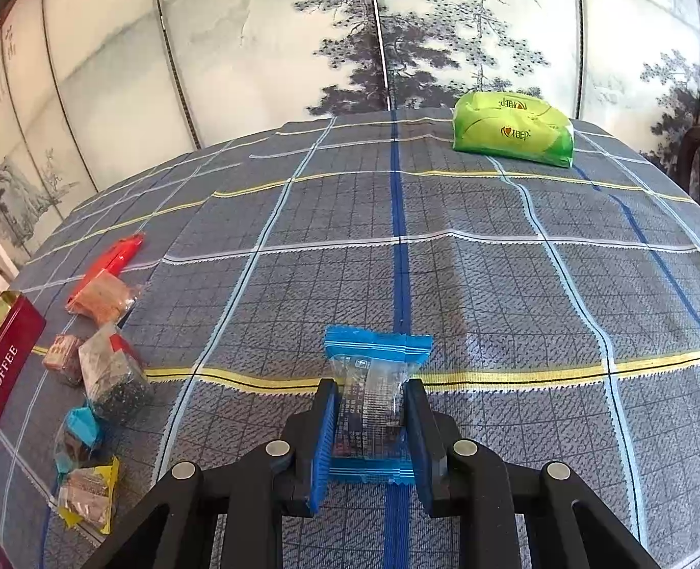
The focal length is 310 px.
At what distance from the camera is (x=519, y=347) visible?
131mm

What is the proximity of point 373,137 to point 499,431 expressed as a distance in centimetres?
37.7

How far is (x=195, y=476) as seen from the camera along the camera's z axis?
0.201ft

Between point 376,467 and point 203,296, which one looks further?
point 203,296

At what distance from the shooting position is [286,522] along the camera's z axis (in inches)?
3.68

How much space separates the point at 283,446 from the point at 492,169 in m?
0.293

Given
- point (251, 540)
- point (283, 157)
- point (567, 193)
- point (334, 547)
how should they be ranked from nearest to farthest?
point (251, 540), point (334, 547), point (567, 193), point (283, 157)

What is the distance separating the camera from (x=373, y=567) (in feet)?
0.251

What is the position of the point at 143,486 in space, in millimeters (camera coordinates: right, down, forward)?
(-106, 96, 106)

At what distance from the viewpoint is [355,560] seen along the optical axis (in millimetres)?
80

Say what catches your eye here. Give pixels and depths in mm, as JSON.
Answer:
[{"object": "green tissue pack", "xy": [513, 130], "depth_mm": 265}]

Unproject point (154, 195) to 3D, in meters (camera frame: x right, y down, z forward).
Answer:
(-0.309, -0.144, 0.413)

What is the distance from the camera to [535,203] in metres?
0.219

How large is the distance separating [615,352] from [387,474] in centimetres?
12.9

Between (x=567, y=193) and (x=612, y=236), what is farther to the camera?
(x=567, y=193)

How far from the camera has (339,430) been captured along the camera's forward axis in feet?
0.348

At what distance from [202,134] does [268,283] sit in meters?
0.714

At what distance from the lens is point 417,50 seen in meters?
0.515
